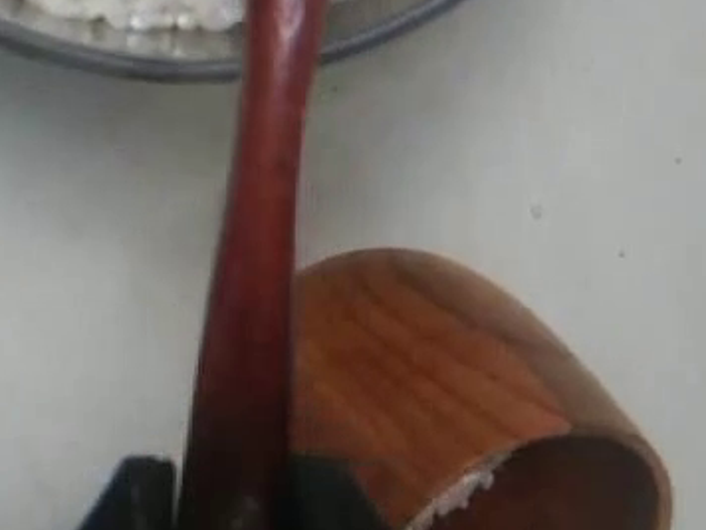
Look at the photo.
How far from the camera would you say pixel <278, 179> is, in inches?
4.3 in
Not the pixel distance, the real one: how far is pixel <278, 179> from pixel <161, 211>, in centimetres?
9.5 cm
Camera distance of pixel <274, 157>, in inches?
4.3 in
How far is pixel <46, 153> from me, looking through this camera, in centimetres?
18.2 cm
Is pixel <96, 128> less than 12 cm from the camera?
No
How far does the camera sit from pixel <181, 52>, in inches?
5.0 in
